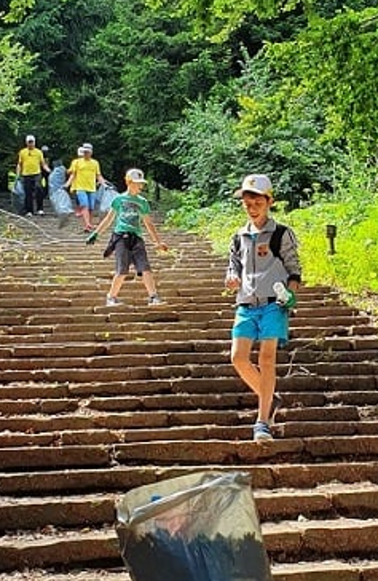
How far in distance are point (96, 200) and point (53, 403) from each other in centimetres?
1290

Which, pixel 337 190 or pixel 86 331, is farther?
pixel 337 190

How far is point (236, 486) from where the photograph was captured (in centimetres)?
358

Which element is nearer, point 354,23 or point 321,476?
point 321,476

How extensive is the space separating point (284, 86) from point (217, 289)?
262 cm

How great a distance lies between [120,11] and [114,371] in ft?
75.1

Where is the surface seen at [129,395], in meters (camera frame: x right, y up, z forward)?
(-0.46, -0.82, 8.21)

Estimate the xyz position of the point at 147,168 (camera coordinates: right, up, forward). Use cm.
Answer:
(-120, 356, 3048)

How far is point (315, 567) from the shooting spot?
499cm

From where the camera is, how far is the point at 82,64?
30.7 metres

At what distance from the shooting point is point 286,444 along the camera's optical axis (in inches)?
263

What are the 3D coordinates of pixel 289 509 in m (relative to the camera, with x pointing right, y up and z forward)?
(0.55, -1.21, 5.75)

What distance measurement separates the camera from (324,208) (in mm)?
17435

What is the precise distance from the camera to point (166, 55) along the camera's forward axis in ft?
94.3

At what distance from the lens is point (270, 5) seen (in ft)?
32.8

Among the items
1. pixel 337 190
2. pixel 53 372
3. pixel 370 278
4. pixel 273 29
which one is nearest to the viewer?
pixel 53 372

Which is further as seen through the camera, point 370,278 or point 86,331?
point 370,278

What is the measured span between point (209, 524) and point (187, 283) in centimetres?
971

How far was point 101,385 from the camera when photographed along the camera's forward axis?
27.1 feet

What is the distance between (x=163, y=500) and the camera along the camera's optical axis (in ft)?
11.6

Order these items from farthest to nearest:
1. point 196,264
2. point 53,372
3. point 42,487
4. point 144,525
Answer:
1. point 196,264
2. point 53,372
3. point 42,487
4. point 144,525

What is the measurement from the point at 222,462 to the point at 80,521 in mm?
1163

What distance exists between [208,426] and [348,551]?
6.39 feet
